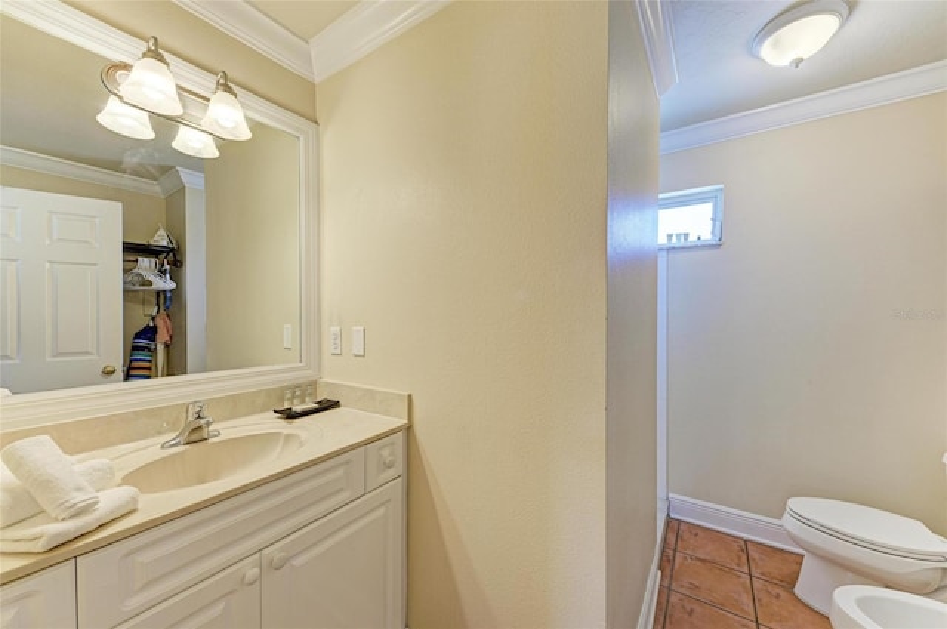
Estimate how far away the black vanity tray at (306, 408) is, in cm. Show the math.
Endpoints: (277, 416), (340, 401)
Real span ≈ 25.5 cm
Span in pixels = √((340 - 277)² + (416 - 401)²) = 65 px
Focal length ≈ 350 px
Depth = focal length × real span / span in pixels = 350 × 25.5 / 65 = 137.3 cm
